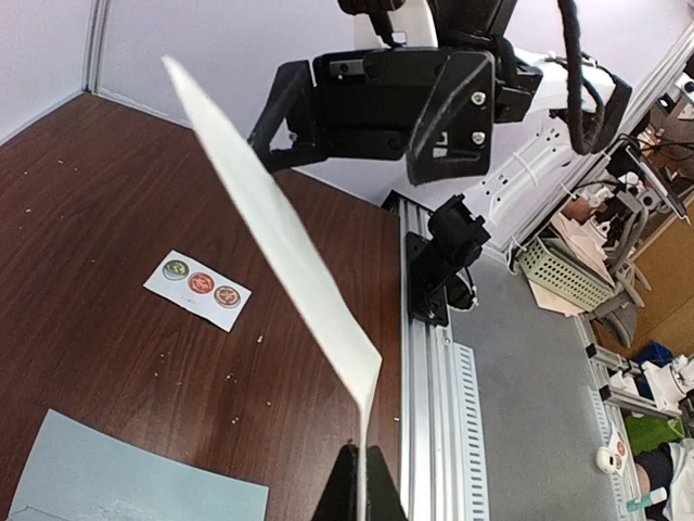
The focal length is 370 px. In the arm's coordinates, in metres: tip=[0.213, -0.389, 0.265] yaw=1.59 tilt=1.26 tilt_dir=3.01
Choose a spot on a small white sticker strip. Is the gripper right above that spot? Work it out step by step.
Small white sticker strip: at (184, 281)
Going straight down, the gripper lands: below the picture
Offset right in the picture ≈ -0.112 m
Offset up in the picture ≈ 0.245 m
Picture right, in the arm's axes = (cos(yaw), sin(yaw)) = (cos(1.59), sin(1.59)) = (-0.019, 1.000)
Picture up, in the arm's axes = (-sin(yaw), cos(yaw)) = (-1.000, -0.019)
Move = offset right × picture right + offset up × picture up = -0.112 × (-0.019, 1.000) + 0.245 × (-1.000, -0.019) = (-0.243, -0.117) m
New position = tip + move = (0.213, -0.389) + (-0.243, -0.117) = (-0.030, -0.506) m
Length of the move = √((-0.243)² + (-0.117)²) = 0.270 m
Lined up (within 0.02 m)? 0.270 ≥ 0.02, so no
